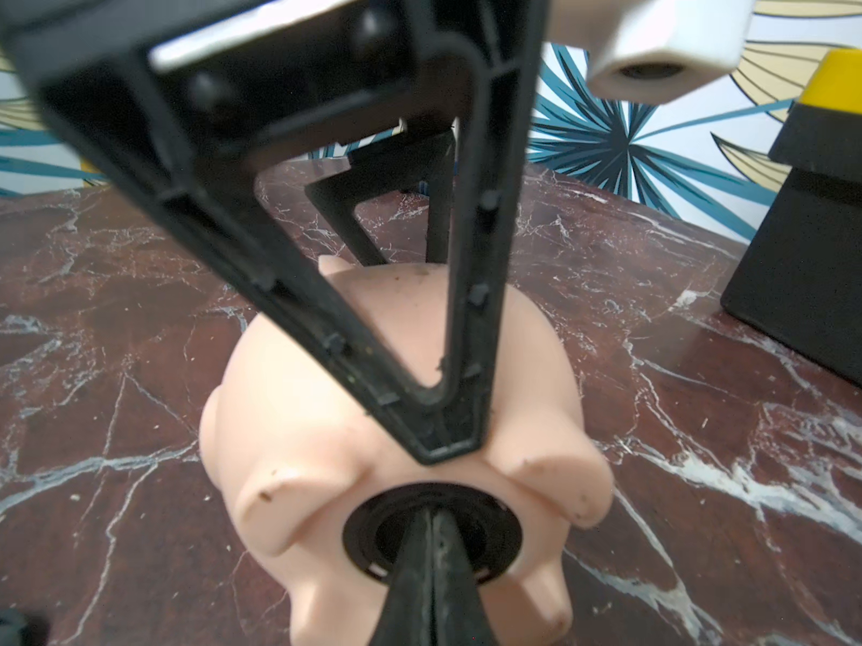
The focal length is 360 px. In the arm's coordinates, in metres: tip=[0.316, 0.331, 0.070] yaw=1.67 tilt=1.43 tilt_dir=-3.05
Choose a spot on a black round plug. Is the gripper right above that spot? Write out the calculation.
Black round plug: at (362, 540)
Spot straight below the gripper: (431, 525)
Gap right in the picture ≈ -0.017 m
Gap up in the picture ≈ -0.007 m
Picture right, in the arm's axes = (cos(yaw), sin(yaw)) = (cos(1.67), sin(1.67)) = (-0.099, 0.995)
Picture up, in the arm's axes = (-sin(yaw), cos(yaw)) = (-0.995, -0.099)
Move = gap right · picture right + gap up · picture up = -0.017 · (-0.099, 0.995) + (-0.007) · (-0.995, -0.099) = (0.009, -0.016) m
New position = tip + move = (0.316, 0.331) + (0.009, -0.016) = (0.325, 0.315) m
Distance to move = √(0.009² + (-0.016)²) = 0.018 m
Lined up (within 0.02 m)? 0.018 < 0.02, so yes
